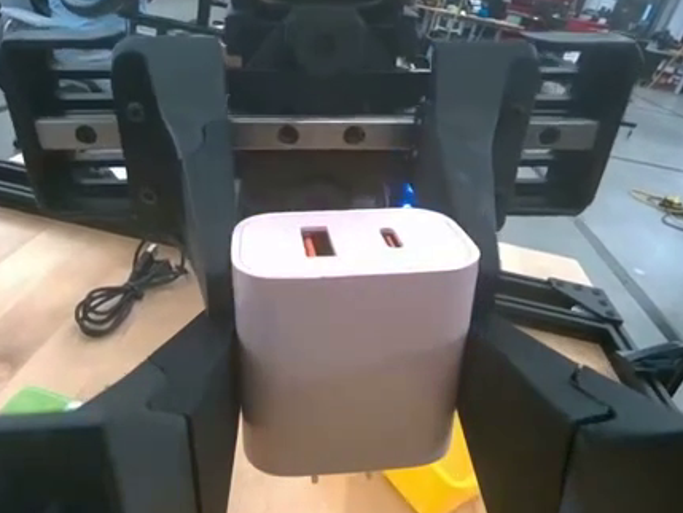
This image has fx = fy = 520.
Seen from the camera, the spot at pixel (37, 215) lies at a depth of 51.4cm.
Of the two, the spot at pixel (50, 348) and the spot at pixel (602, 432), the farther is the spot at pixel (50, 348).
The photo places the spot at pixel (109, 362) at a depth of 36.6cm.
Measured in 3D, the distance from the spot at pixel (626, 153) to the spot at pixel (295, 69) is 498.5cm.
